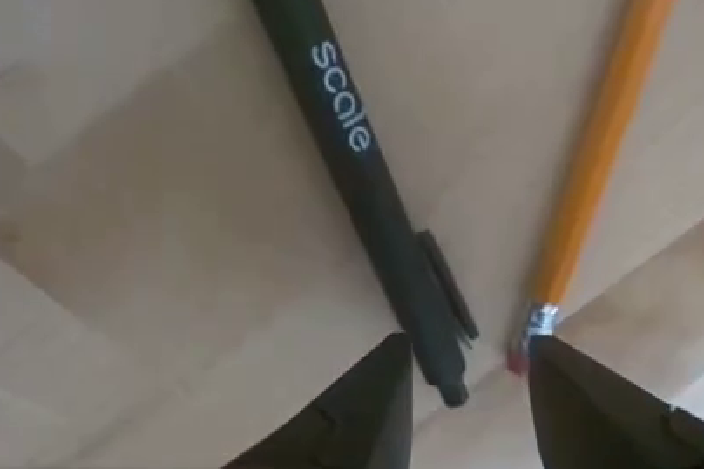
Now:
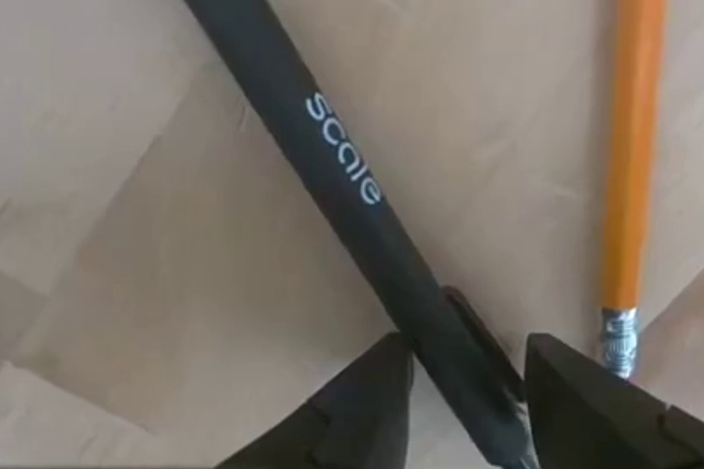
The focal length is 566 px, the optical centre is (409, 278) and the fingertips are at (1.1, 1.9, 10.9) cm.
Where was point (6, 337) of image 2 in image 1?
out of view
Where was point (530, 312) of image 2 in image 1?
[474, 289]
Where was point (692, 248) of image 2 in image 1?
[605, 270]
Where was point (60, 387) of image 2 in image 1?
[10, 266]
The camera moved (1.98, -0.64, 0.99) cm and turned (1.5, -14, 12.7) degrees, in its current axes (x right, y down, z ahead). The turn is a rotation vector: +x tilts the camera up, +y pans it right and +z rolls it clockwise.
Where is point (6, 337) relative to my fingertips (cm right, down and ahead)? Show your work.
Same point in image 1: out of view, so can't triangulate
Depth by eye: about 9.3 cm
Right of the camera = (x - centre x) * depth / focal length = (6 - 409) * 9.3 / 566 = -6.6 cm
Down from the camera = (y - centre y) * depth / focal length = (337 - 278) * 9.3 / 566 = 1.0 cm
Offset = (right, down, depth) - fingertips = (-6.6, 1.0, 9.3) - (1.1, 1.9, 10.9) = (-7.7, -0.9, -1.6) cm
Between the fingers? no
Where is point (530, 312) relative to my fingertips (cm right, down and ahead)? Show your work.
Same point in image 1: (474, 289)
Lens distortion: small
Corrected for the turn = (474, 289) rotated by (-1.5, 14, -12.7) degrees = (623, 273)
Shift in x = 623 - 530 = 93 px
Pixels from centre = 623 - 409 = 214 px
Depth = (focal length * move right - pixels from centre * move ahead) / shift = (566 * 1.98 - 214 * 0.99) / 93 = (1120.68 - 211.86) / 93 = 908.82 / 93 = 9.8 cm
Right of the camera = (x - centre x) * depth / focal length = (530 - 409) * 9.8 / 566 = 2.1 cm
Down from the camera = (y - centre y) * depth / focal length = (312 - 278) * 9.8 / 566 = 0.6 cm
Offset = (right, down, depth) - fingertips = (2.1, 0.6, 9.8) - (1.1, 1.9, 10.9) = (1.0, -1.3, -1.1) cm
Between the fingers? maybe
